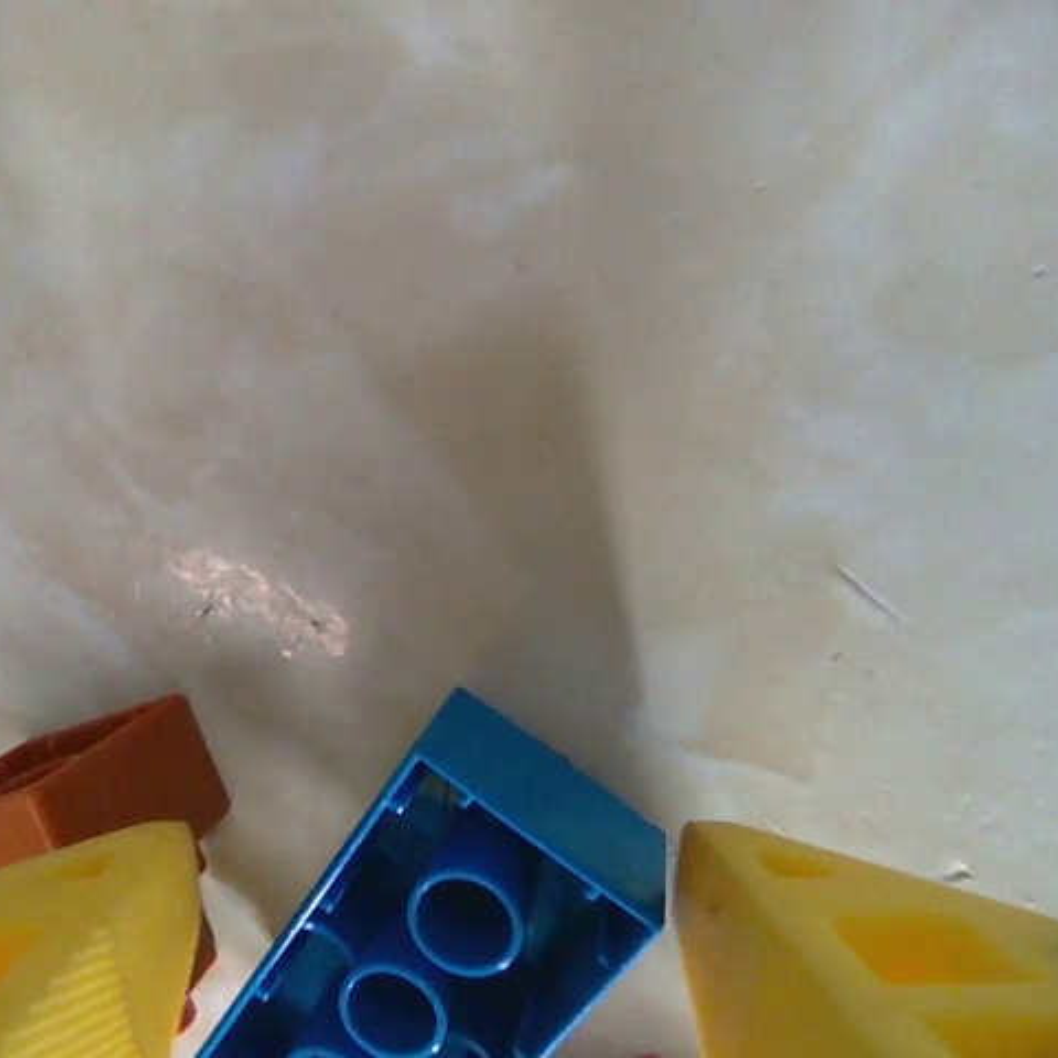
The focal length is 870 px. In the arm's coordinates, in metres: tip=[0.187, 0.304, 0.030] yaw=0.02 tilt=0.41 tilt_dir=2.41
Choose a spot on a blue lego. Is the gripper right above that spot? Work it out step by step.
Blue lego: pixel (466, 929)
Spot straight below the gripper: (445, 853)
Gap right in the picture ≈ 0.003 m
Gap up in the picture ≈ -0.010 m
Picture right, in the arm's axes = (cos(yaw), sin(yaw)) = (cos(0.02), sin(0.02)) = (1.000, 0.020)
Picture up, in the arm's axes = (-sin(yaw), cos(yaw)) = (-0.020, 1.000)
Move = gap right * picture right + gap up * picture up = 0.003 * (1.000, 0.020) + (-0.010) * (-0.020, 1.000) = (0.003, -0.010) m
New position = tip + move = (0.187, 0.304) + (0.003, -0.010) = (0.190, 0.294) m
Length of the move = sqrt(0.003^2 + (-0.010)^2) = 0.010 m
Lined up (within 0.02 m)? 0.010 < 0.02, so yes
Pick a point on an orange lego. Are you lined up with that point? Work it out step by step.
Orange lego: pixel (60, 805)
Spot straight below the gripper: (445, 853)
Gap right in the picture ≈ -0.043 m
Gap up in the picture ≈ 0.004 m
Picture right, in the arm's axes = (cos(yaw), sin(yaw)) = (cos(0.02), sin(0.02)) = (1.000, 0.020)
Picture up, in the arm's axes = (-sin(yaw), cos(yaw)) = (-0.020, 1.000)
Move = gap right * picture right + gap up * picture up = -0.043 * (1.000, 0.020) + 0.004 * (-0.020, 1.000) = (-0.043, 0.003) m
New position = tip + move = (0.187, 0.304) + (-0.043, 0.003) = (0.144, 0.307) m
Length of the move = sqrt((-0.043)^2 + 0.003^2) = 0.043 m
Lined up (within 0.02 m)? 0.043 >= 0.02, so no
